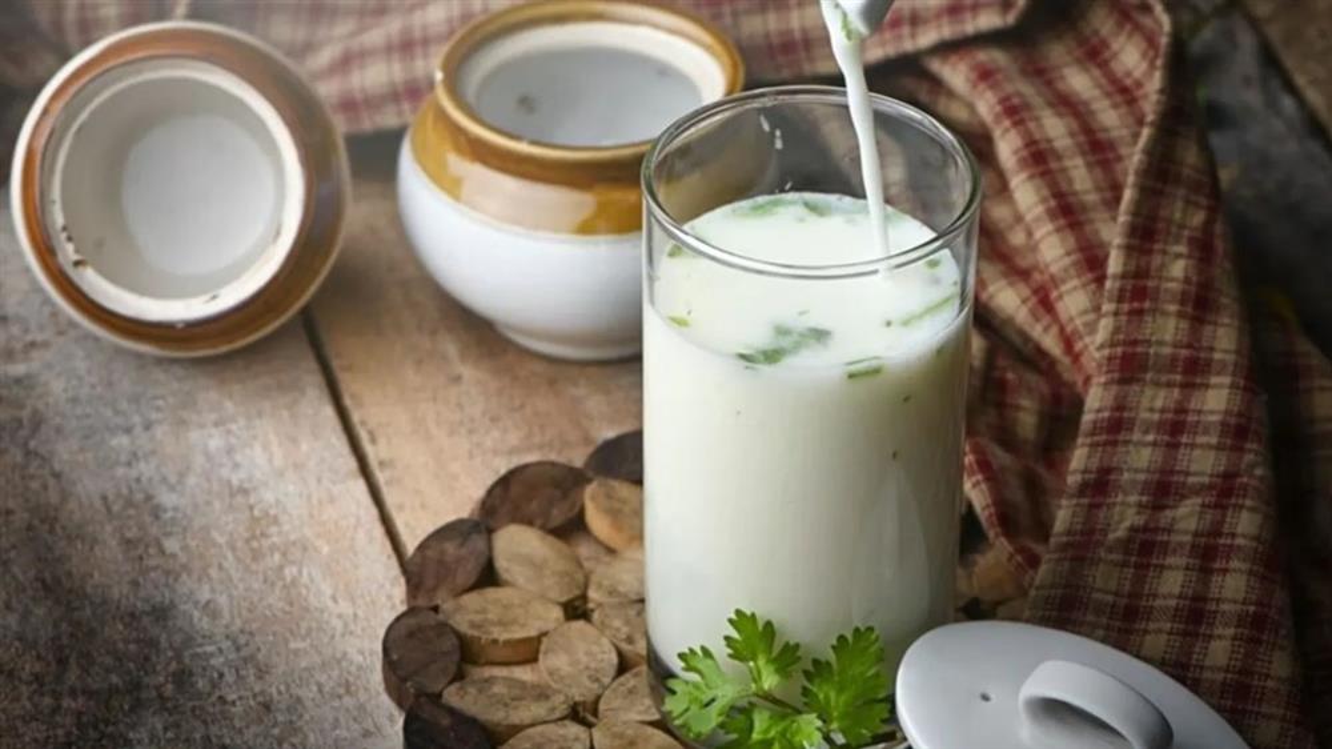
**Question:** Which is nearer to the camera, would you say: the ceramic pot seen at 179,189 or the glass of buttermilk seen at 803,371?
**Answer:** the glass of buttermilk

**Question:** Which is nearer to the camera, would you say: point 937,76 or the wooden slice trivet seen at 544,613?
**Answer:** the wooden slice trivet seen at 544,613

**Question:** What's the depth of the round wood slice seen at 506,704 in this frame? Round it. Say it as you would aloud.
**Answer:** seventy-two centimetres

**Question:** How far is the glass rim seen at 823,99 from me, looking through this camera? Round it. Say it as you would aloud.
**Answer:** seventy centimetres

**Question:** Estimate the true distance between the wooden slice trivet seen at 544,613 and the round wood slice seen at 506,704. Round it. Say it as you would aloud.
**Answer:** three centimetres

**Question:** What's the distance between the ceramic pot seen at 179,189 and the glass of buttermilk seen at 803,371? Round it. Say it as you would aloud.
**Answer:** twenty-six centimetres

